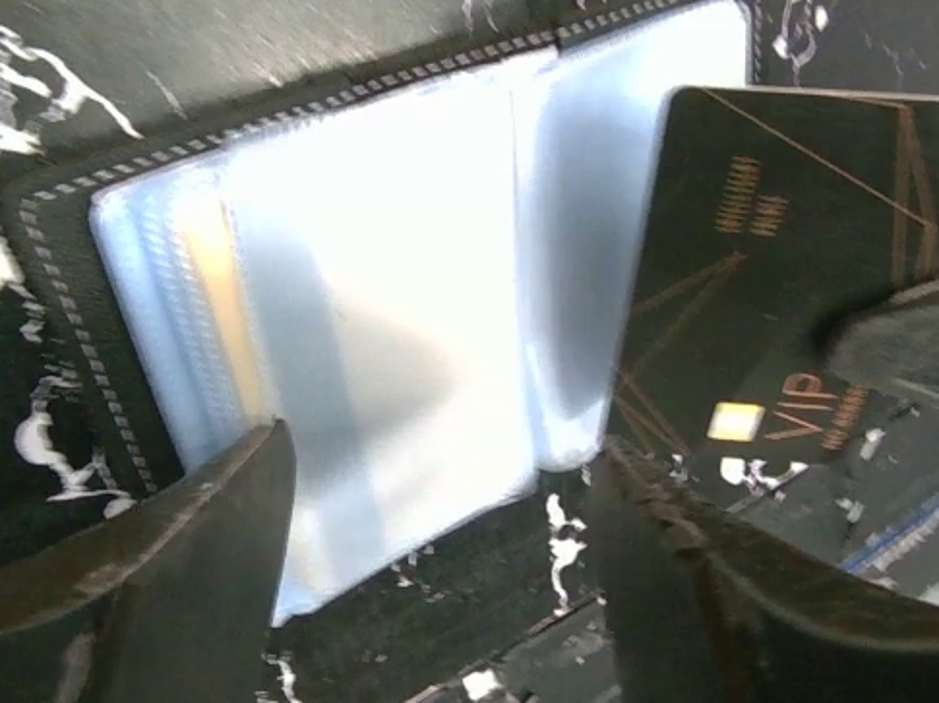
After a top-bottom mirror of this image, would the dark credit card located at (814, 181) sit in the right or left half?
right

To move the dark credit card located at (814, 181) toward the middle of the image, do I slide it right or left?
left

